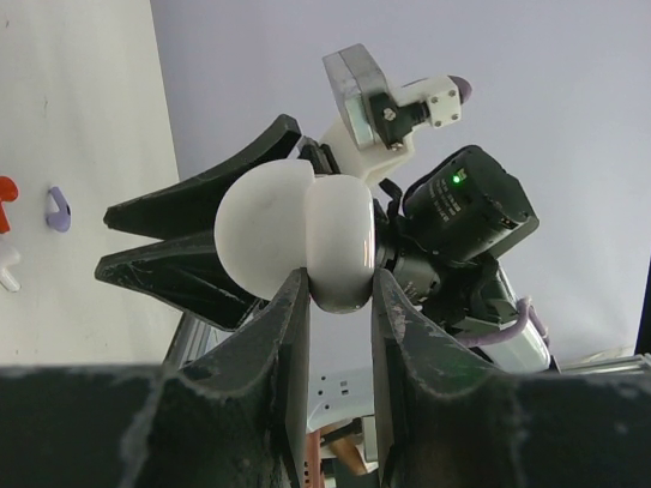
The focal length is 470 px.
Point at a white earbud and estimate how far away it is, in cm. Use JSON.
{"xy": [6, 257], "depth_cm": 27.0}
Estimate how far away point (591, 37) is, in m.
0.82
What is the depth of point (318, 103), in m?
0.78
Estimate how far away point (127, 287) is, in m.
0.24
